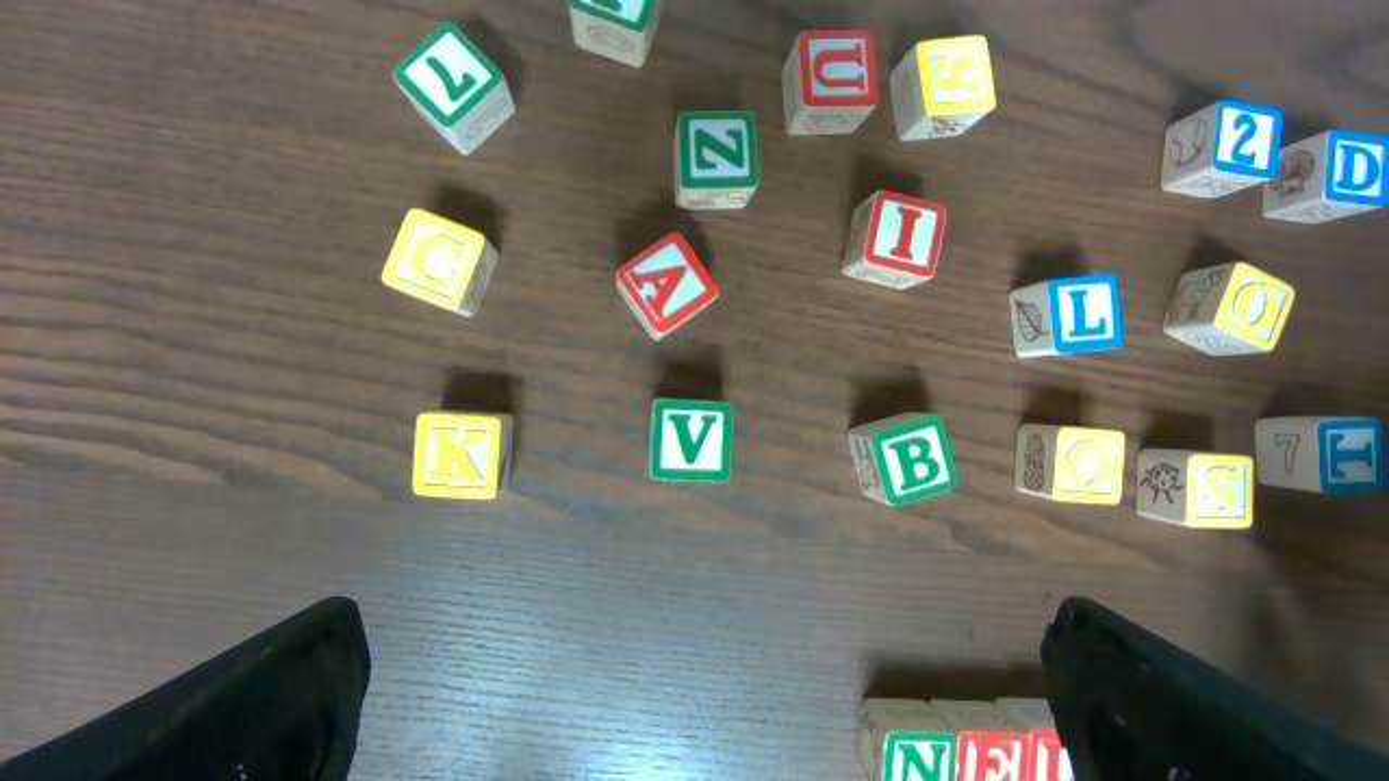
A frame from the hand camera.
**Which half of the frame is the better place to drop a tool that must not touch the wooden cube at (1231, 302), right or left?
A: left
B: right**
A

**With sorted(objs, key=lambda o: -o.x), would the wooden cube at (1231, 302) appear before or after a detection at the image's centre column?
A: after
B: before**
B

**For the wooden block at (943, 74) to be deleted by the crop, which half of the frame should be trimmed off, right or left?
A: right
B: left**
A

**If things can only be pushed leftward in the camera's view, which of the wooden block at (943, 74) or the red-faced cube at (667, 289) should be pushed to widen the gap between them?
A: the wooden block
B: the red-faced cube**
B

**After a quarter turn clockwise of the image, which of the wooden cube at (1231, 302) or the wooden block at (943, 74) lies closer to the right edge?
A: the wooden block
B: the wooden cube**
A

